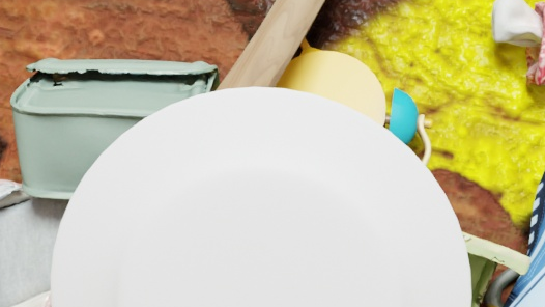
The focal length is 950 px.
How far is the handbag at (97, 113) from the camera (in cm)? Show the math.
Endpoints: (15, 89), (213, 88)
Physical span ≈ 12.8 cm
Span in pixels = √((213 − 15)² + (89 − 88)²) = 198 px
Depth = focal length × physical span ÷ span in pixels = 950 × 12.8 ÷ 198 = 61.4 cm
